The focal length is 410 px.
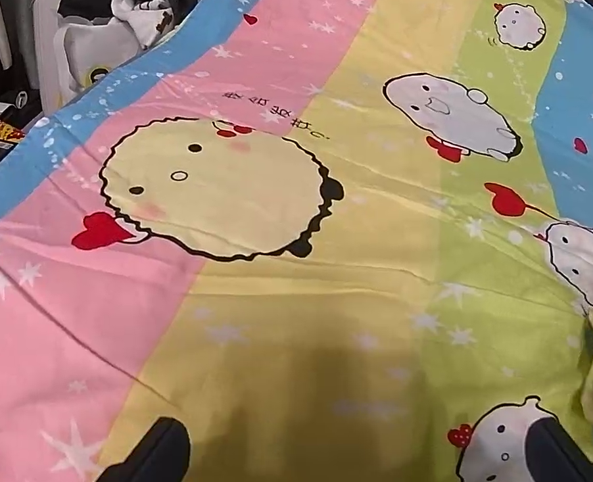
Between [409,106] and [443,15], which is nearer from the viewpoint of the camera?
[409,106]

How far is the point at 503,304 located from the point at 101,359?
22.6 cm

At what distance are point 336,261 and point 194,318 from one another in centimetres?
8.7

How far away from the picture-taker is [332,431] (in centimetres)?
15.8

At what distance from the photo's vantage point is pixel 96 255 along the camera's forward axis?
189 mm

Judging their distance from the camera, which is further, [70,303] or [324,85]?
[324,85]

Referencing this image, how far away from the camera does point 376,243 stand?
242 mm

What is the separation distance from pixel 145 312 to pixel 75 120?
18.0cm

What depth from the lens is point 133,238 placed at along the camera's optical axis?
0.202 metres

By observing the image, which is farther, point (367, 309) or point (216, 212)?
point (216, 212)

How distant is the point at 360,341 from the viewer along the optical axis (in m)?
0.192

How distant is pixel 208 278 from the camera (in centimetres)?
19.9

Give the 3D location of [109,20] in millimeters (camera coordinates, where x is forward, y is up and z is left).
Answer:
(435, 297, 255)

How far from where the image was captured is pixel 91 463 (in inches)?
5.01

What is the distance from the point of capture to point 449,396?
177 mm

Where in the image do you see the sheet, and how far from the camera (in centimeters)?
(294, 205), 25.0 centimeters

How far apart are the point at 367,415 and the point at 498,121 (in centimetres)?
40.0

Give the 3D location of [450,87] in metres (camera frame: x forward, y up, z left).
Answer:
(0.443, 0.195, -0.177)
